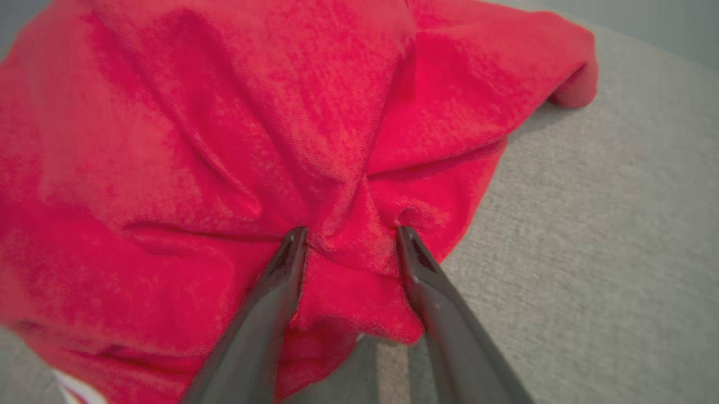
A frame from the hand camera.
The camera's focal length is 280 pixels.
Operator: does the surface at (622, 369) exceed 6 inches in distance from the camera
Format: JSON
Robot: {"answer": false}
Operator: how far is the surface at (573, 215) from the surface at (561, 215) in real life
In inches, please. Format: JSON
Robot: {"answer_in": 0.2}
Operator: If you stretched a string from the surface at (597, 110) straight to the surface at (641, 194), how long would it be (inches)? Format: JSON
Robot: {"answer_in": 1.9}
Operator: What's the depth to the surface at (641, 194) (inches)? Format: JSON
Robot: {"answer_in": 4.3}
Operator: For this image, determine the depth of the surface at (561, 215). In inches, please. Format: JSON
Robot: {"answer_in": 4.1}
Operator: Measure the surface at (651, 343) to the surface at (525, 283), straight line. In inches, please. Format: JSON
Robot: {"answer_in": 1.8}
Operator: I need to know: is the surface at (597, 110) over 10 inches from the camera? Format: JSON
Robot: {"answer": false}
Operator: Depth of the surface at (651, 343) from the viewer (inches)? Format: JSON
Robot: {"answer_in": 3.3}
